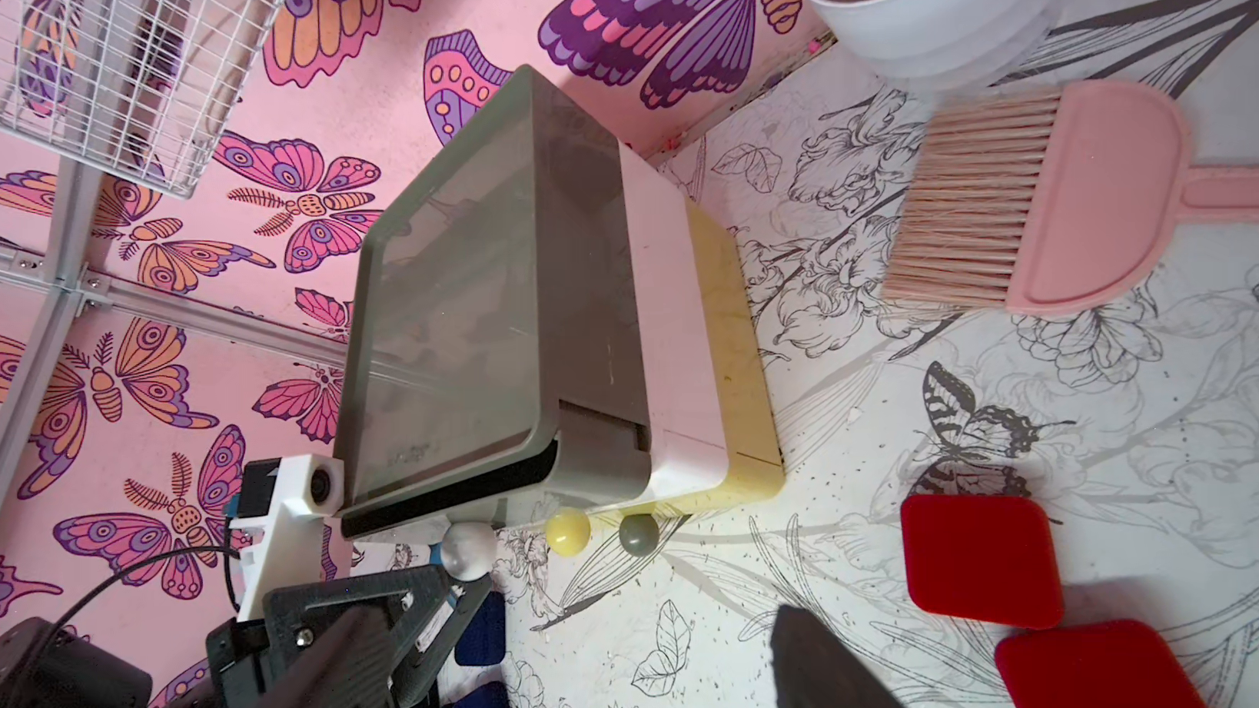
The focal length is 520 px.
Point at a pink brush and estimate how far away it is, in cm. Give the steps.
Position in the image: (1053, 189)
Edge pixels: (1104, 81), (1104, 302)
Apparent size = 302 - 81 = 221 px
Physical size: about 11.2 cm
Distance = focal length * physical size / apparent size = 520 * 11.2 / 221 = 26.4 cm
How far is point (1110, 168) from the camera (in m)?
0.258
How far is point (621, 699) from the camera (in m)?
0.385
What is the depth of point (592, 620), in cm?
42.1
